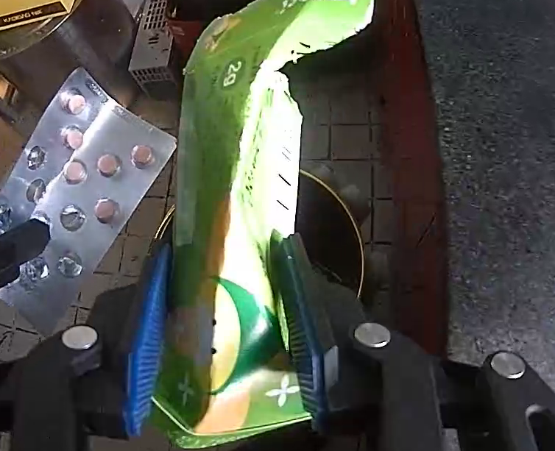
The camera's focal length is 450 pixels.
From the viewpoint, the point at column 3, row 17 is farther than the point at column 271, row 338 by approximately 0.685 m.
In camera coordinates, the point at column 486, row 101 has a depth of 0.225 m.
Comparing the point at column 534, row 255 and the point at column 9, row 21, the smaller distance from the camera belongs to the point at column 534, row 255.
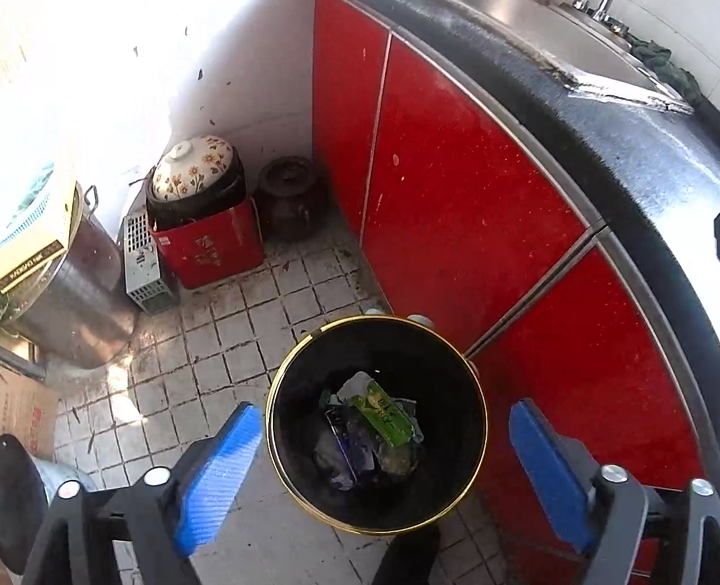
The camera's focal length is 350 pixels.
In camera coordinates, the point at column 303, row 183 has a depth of 0.909 m.
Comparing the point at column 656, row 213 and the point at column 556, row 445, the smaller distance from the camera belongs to the point at column 556, row 445.
